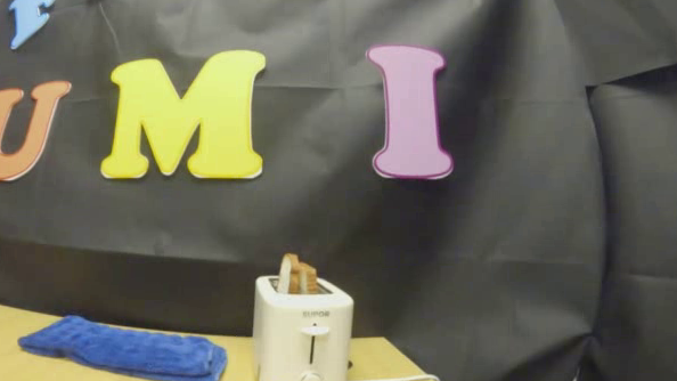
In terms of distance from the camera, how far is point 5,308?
535mm

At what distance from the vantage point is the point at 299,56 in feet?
2.353

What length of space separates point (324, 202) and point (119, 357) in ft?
1.508

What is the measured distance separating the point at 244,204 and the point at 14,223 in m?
0.547

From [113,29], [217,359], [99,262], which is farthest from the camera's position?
[113,29]

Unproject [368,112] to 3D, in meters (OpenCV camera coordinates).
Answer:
(0.061, -0.165, 0.679)

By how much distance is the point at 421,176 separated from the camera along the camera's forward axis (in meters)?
0.655

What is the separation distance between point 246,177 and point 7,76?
2.627 ft

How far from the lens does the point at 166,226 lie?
2.077 ft

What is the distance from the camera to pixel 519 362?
0.573 metres

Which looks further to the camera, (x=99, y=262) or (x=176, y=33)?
(x=176, y=33)

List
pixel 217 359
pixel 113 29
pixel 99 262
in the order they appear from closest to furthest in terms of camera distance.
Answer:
pixel 217 359 < pixel 99 262 < pixel 113 29

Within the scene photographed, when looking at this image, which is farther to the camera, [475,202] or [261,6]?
[261,6]

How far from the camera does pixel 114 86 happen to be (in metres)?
0.684

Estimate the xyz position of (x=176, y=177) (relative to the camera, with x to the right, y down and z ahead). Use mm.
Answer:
(-307, -33, 654)

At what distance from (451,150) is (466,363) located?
1.512 feet

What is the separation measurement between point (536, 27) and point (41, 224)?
1.219 m

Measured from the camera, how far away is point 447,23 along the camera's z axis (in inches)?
28.07

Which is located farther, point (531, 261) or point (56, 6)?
point (56, 6)

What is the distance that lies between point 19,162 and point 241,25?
0.633m

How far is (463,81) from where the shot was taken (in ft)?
2.241

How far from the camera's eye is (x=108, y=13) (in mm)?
726

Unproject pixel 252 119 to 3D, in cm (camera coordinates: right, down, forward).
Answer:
(-16.0, -15.8, 68.4)
